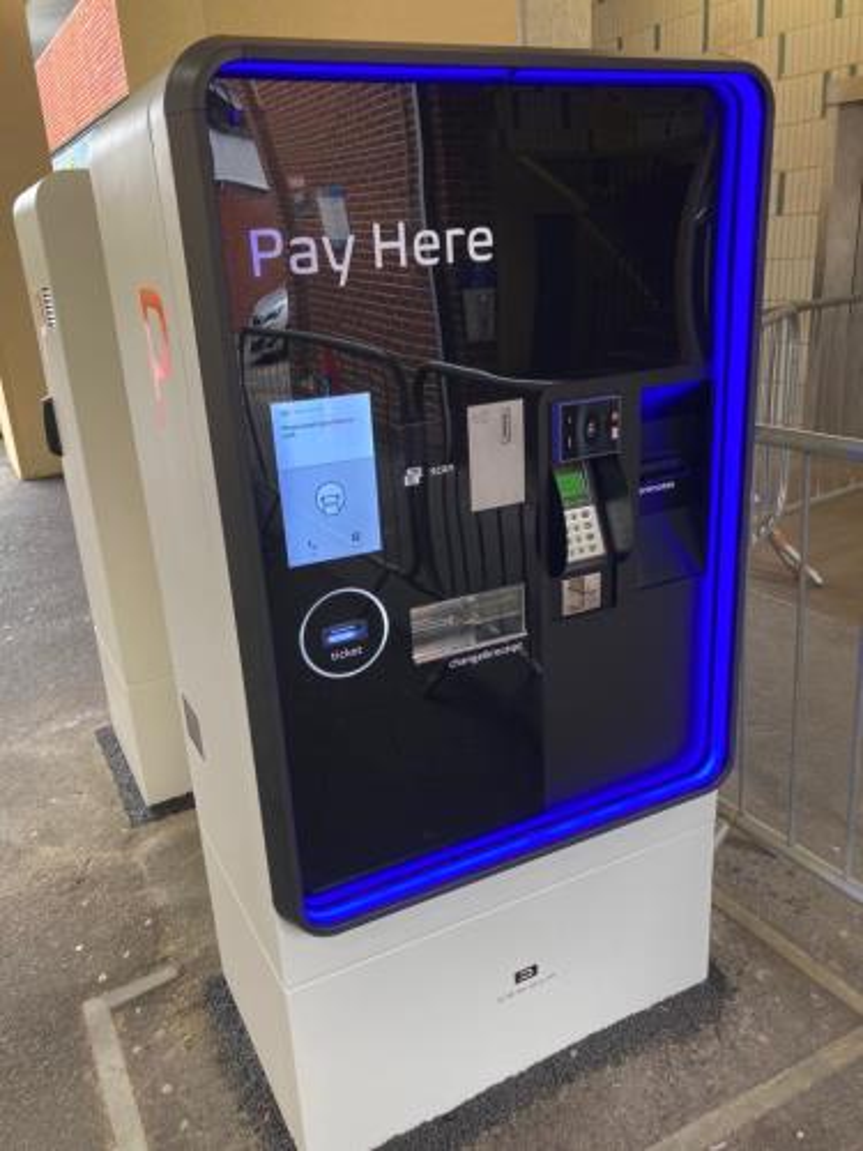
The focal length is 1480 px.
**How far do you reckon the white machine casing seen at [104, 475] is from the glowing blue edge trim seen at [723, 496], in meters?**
1.43 m

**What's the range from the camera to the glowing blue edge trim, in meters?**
2.47 m

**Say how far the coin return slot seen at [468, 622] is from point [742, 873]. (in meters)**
1.23 m

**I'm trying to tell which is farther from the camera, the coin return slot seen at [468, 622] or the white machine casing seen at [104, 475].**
the white machine casing

